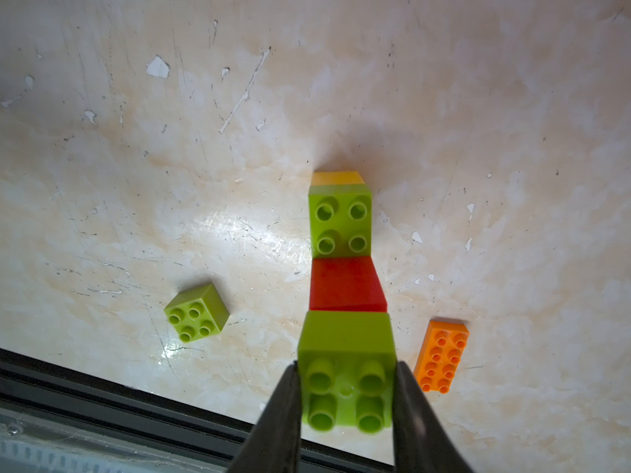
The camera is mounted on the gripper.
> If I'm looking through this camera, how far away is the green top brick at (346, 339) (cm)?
~8.8 centimetres
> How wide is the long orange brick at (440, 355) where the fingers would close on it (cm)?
~3.5 centimetres
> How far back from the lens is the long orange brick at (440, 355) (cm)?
~22.3 centimetres
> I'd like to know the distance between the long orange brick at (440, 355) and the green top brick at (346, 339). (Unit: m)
~0.171 metres
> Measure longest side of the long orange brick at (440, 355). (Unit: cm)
~6.5 centimetres
